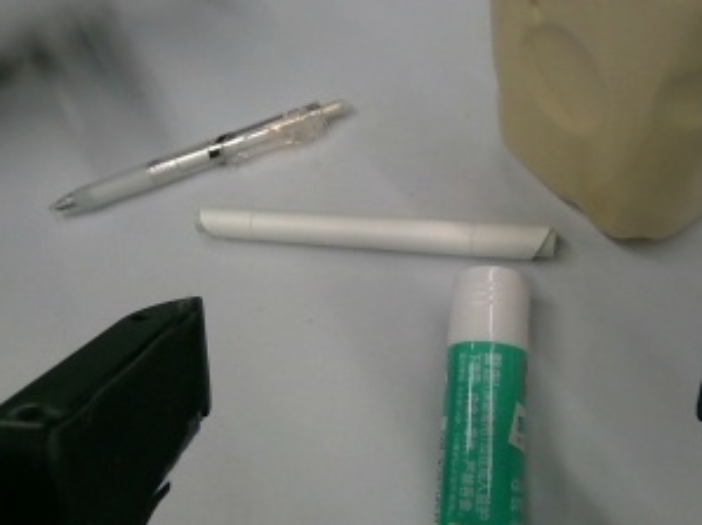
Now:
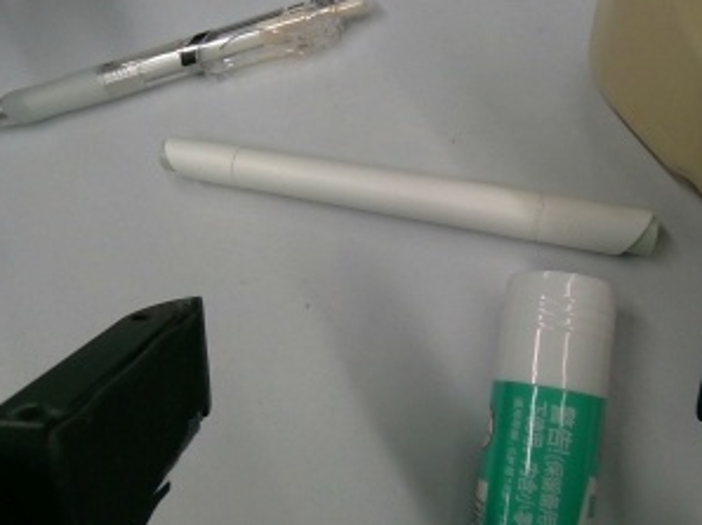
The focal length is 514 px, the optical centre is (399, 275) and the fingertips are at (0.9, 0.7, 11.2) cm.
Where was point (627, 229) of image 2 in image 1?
[534, 239]
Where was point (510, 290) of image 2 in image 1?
[454, 287]
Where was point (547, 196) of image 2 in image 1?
[477, 223]
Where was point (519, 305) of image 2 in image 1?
[459, 292]
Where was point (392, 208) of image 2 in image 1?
[368, 243]
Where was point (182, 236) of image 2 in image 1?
[212, 280]
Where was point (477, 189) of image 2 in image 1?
[428, 223]
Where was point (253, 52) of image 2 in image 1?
[262, 145]
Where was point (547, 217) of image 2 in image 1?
[478, 237]
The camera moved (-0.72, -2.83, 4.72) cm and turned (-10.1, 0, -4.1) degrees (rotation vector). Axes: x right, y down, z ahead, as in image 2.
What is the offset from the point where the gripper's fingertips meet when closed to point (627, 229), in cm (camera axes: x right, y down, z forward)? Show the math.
Match in image 1: (534, 239)
Lens distortion: small
With the camera's turn undone = (534, 239) rotated by (10.1, 0, 4.1) degrees = (543, 156)
Parallax in x = 543 - 627 = -84 px
Pixels from centre = 543 - 399 = 144 px
Depth = (focal length * move right - pixels from centre * move ahead) / parallax = (514 * (-0.72) - 144 * 4.72) / (-84) = (-370.08 - 679.68) / (-84) = -1049.76 / (-84) = 12.5 cm
Right of the camera = (x - centre x) * depth / focal length = (627 - 399) * 12.5 / 514 = 5.5 cm
Down from the camera = (y - centre y) * depth / focal length = (229 - 275) * 12.5 / 514 = -1.1 cm
Offset = (right, down, depth) - fingertips = (5.5, -1.1, 12.5) - (0.9, 0.7, 11.2) = (4.6, -1.8, 1.3) cm
Between the fingers? no
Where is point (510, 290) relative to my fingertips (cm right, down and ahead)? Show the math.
Match in image 1: (454, 287)
Lens distortion: small
With the camera's turn undone = (454, 287) rotated by (10.1, 0, 4.1) degrees = (457, 200)
Parallax in y = 200 - 290 = -90 px
Pixels from centre = 200 - 275 = -75 px
Depth = (focal length * move down - pixels from centre * move ahead) / parallax = (514 * (-2.83) - (-75) * 4.72) / (-90) = (-1454.62 - (-354)) / (-90) = -1100.62 / (-90) = 12.2 cm
Right of the camera = (x - centre x) * depth / focal length = (510 - 399) * 12.2 / 514 = 2.6 cm
Down from the camera = (y - centre y) * depth / focal length = (290 - 275) * 12.2 / 514 = 0.4 cm
Offset = (right, down, depth) - fingertips = (2.6, 0.4, 12.2) - (0.9, 0.7, 11.2) = (1.7, -0.3, 1.0) cm
Between the fingers? maybe
